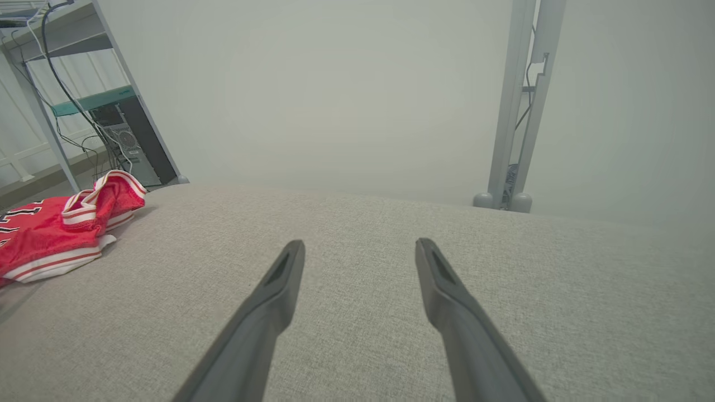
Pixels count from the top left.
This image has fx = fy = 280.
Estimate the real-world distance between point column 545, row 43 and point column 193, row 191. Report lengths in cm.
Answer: ~65.9 centimetres
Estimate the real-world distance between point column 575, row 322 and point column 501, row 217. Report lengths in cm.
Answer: ~15.0 centimetres
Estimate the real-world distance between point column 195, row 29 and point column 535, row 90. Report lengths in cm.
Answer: ~74.2 centimetres
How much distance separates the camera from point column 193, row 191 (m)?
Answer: ~0.512 metres
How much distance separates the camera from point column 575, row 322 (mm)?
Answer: ~188 millimetres
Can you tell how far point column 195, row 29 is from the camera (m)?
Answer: ~0.631 metres
